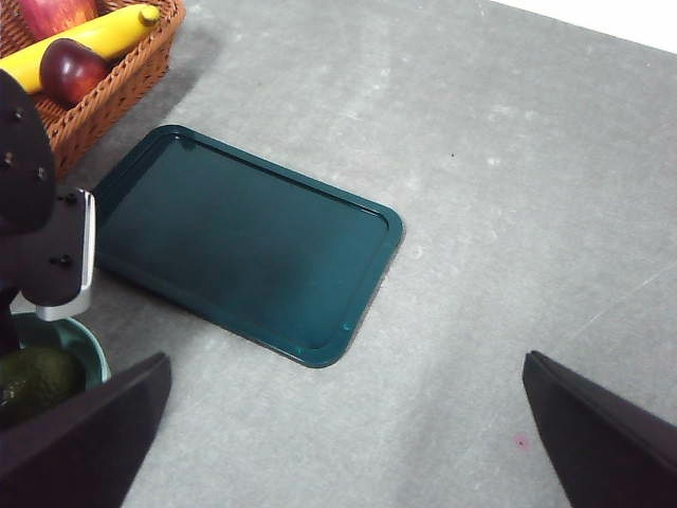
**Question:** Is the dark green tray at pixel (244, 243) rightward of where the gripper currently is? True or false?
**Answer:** False.

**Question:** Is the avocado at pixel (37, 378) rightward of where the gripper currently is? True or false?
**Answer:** False.

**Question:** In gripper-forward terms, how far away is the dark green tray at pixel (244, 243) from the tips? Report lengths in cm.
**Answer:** 28.4

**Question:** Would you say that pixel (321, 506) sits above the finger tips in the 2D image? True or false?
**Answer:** False.

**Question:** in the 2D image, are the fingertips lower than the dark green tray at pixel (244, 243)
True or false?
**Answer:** True.

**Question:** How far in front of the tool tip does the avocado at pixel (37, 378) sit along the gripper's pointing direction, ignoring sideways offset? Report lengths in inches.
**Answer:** 5.1

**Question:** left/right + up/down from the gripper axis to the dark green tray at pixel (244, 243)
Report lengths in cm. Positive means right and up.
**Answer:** [-8.9, -7.1]

